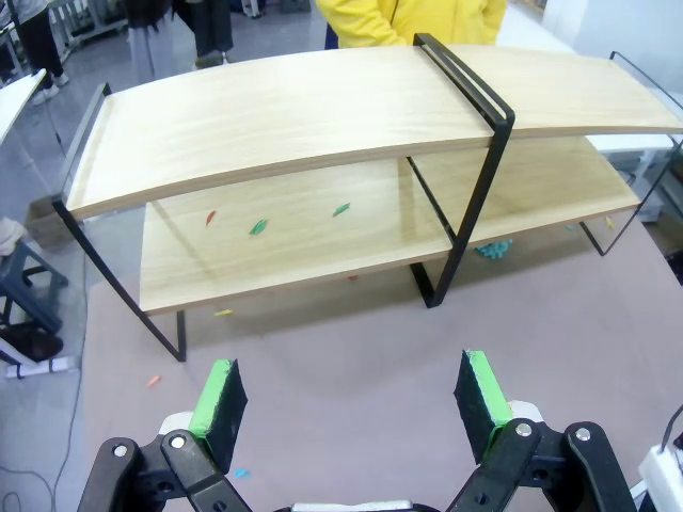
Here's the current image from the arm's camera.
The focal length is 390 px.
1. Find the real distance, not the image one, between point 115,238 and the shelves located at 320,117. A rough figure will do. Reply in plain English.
Around 182 centimetres.
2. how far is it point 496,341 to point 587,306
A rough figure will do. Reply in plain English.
I get 21 centimetres.
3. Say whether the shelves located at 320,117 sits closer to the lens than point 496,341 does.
yes
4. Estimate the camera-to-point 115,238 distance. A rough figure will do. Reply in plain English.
176 centimetres or so.
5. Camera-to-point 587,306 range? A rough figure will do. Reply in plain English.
About 61 centimetres from the camera.
